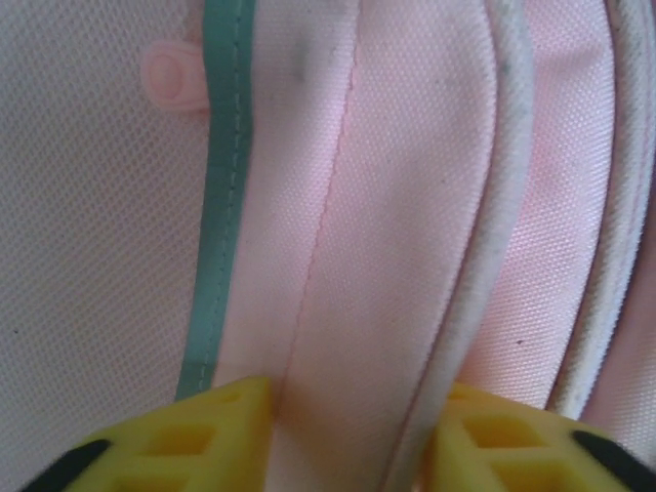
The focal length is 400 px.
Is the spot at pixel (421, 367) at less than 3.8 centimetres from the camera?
No
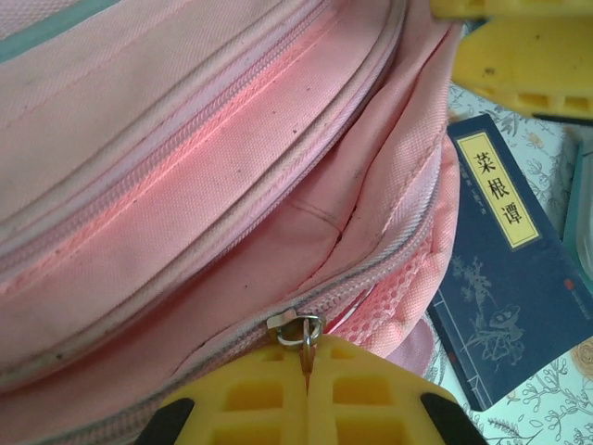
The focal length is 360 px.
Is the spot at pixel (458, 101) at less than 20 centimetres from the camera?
No
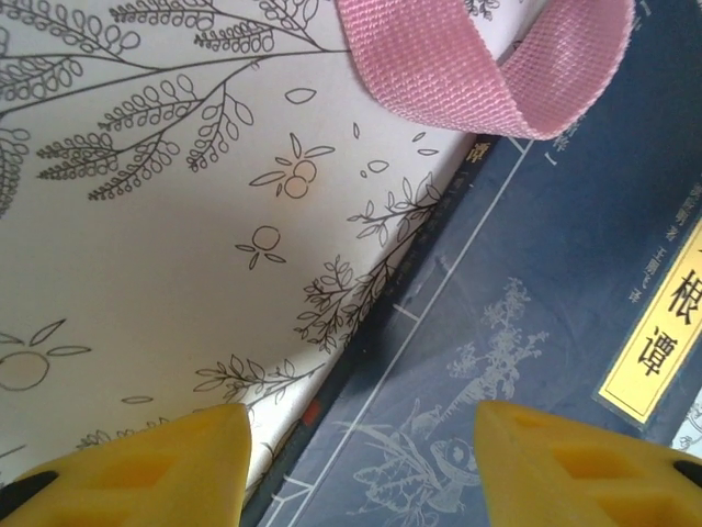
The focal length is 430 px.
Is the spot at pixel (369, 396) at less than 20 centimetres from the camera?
Yes
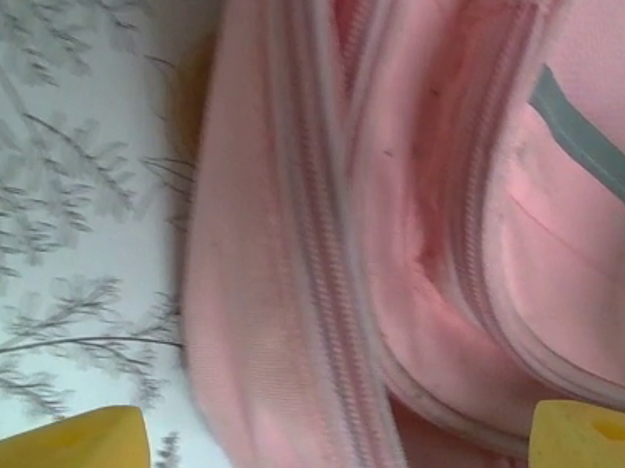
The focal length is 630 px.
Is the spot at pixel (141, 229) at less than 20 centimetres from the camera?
Yes
